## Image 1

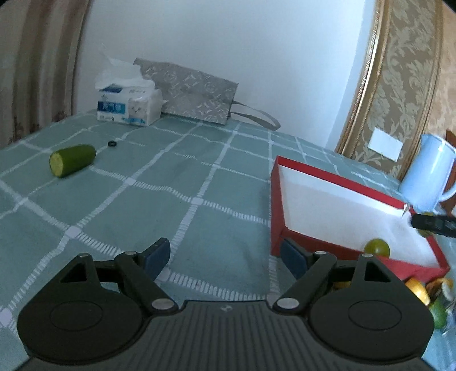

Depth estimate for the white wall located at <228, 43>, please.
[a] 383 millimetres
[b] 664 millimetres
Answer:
[b] 664 millimetres
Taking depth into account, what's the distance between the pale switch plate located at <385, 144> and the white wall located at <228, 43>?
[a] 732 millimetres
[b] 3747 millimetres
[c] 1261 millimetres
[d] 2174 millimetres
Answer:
[a] 732 millimetres
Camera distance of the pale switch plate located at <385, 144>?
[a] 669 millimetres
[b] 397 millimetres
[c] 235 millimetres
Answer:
[a] 669 millimetres
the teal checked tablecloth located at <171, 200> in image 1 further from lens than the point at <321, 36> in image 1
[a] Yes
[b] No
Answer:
[b] No
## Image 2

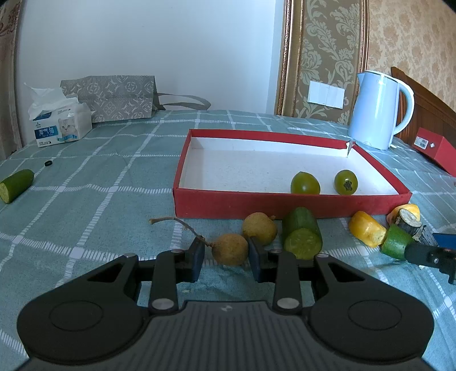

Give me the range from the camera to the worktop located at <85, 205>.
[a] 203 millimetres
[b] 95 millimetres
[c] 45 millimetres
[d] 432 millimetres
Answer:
[a] 203 millimetres
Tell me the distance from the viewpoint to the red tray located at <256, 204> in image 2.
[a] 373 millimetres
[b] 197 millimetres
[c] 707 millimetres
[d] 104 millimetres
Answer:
[b] 197 millimetres
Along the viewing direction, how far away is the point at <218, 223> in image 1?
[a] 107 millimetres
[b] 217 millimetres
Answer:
[b] 217 millimetres
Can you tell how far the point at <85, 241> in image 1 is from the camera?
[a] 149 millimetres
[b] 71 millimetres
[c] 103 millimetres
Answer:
[a] 149 millimetres
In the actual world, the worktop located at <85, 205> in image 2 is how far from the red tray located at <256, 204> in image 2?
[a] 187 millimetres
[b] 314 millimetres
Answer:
[a] 187 millimetres
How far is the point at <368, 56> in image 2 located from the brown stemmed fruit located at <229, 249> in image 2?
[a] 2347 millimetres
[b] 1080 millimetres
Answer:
[b] 1080 millimetres
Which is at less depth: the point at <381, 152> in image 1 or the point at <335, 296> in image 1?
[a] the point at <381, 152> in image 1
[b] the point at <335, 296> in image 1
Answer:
[b] the point at <335, 296> in image 1
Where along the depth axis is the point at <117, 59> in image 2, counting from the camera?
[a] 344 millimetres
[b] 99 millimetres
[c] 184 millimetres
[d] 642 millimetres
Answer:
[d] 642 millimetres
